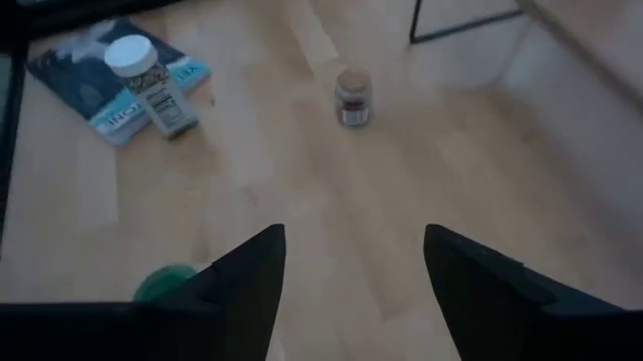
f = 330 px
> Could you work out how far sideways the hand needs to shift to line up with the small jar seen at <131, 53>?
left by 193mm
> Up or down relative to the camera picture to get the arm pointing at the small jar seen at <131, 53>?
up
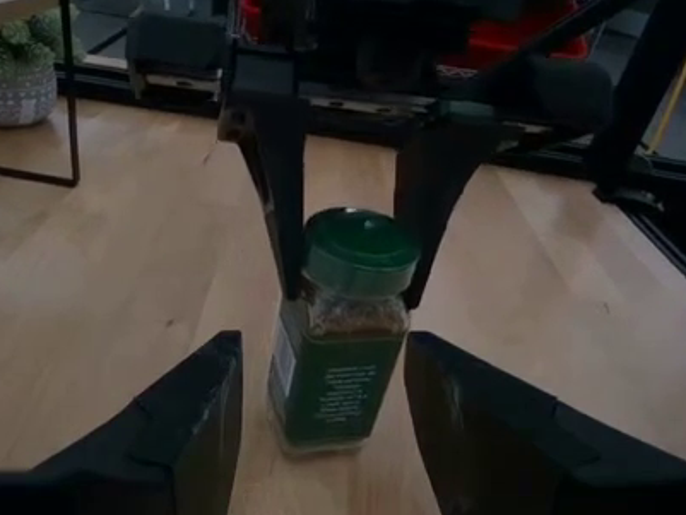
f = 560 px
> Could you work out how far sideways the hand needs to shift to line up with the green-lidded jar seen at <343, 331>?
right by 14mm
